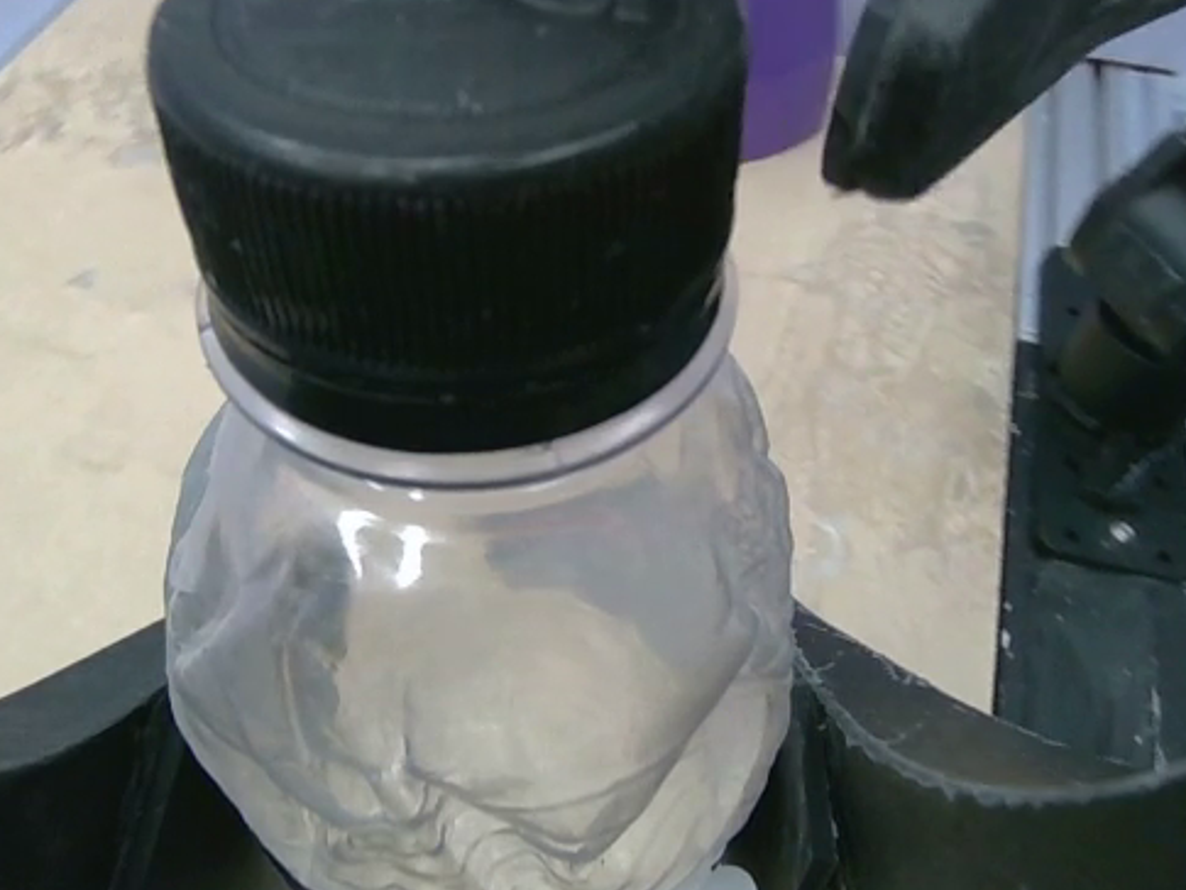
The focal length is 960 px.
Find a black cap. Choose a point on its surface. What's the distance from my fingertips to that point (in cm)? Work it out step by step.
Where the fingertips would meet: pixel (515, 559), depth ~ 14.8 cm
Black cap: pixel (451, 106), depth ~ 5.1 cm
Forward = object depth - fingertip depth = 5.1 - 14.8 = -9.7 cm
Right of the fingertips ~ 0.2 cm
Down from the fingertips ~ -4.0 cm
Distance = sqrt(forward**2 + right**2 + down**2) = sqrt((-9.7)**2 + 0.2**2 + (-4.0)**2) = 10.5 cm
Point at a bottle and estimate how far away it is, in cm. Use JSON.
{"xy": [480, 566], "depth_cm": 6.8}
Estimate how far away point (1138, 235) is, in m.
0.384
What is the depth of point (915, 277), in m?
0.543
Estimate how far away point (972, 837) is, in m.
0.050
